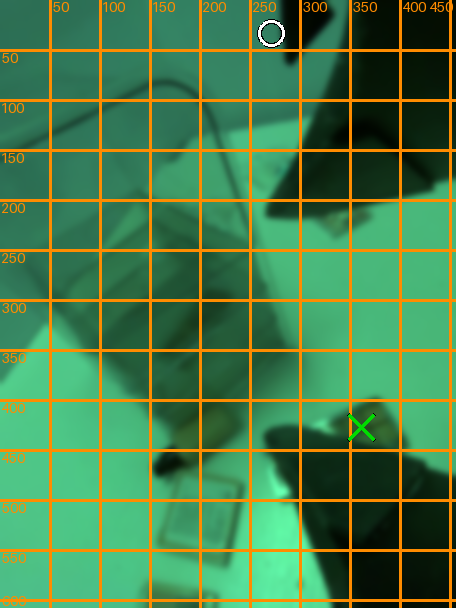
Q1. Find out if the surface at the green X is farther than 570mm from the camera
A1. no

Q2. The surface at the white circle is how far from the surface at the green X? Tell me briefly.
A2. Just about 834mm.

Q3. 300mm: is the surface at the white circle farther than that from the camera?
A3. yes

